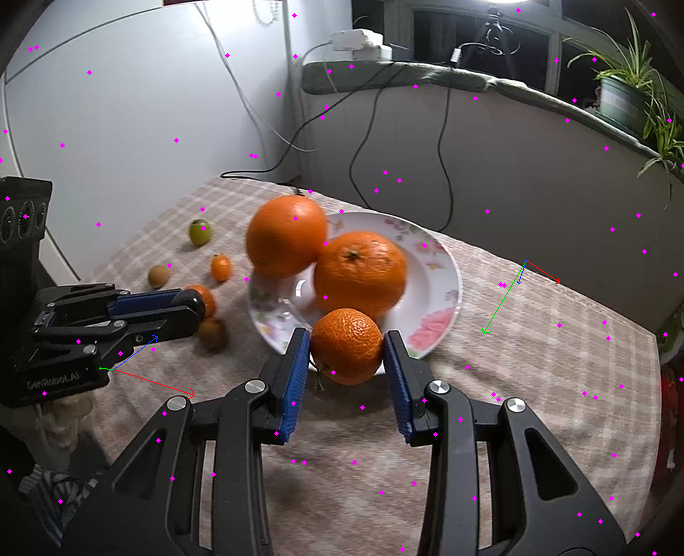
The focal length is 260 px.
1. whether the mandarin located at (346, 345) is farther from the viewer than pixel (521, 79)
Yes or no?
No.
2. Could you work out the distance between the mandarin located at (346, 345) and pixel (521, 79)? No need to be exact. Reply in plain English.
Measured point to point, the mandarin located at (346, 345) and pixel (521, 79) are 626 millimeters apart.
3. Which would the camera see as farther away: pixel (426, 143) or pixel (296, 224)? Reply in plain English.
Of pixel (426, 143) and pixel (296, 224), the more distant from the viewpoint is pixel (426, 143).
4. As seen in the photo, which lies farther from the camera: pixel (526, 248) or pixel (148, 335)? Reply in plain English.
Between pixel (526, 248) and pixel (148, 335), the one lying at greater depth is pixel (526, 248).
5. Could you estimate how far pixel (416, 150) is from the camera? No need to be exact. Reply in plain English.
From the viewpoint of this photo, pixel (416, 150) is 504 millimeters away.
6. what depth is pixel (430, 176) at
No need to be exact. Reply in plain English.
Relative to the camera, pixel (430, 176) sits at a depth of 528 millimeters.
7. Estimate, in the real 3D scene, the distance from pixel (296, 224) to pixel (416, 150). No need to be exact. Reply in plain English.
Pixel (296, 224) and pixel (416, 150) are 428 millimeters apart.
